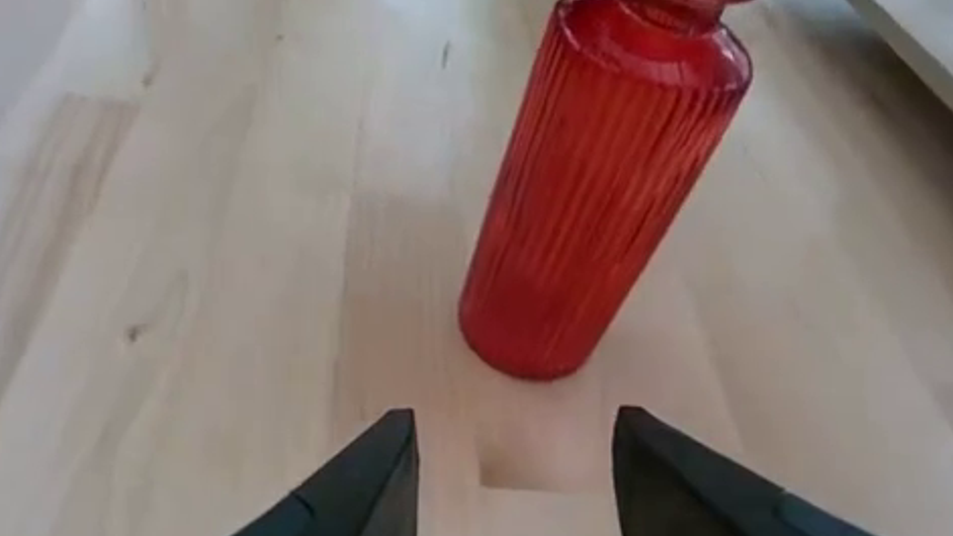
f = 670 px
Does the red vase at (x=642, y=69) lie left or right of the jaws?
The answer is right.
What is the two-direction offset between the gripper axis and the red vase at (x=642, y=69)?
You'd move 34 mm right and 59 mm up.
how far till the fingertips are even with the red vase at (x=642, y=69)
Approx. 67 mm.
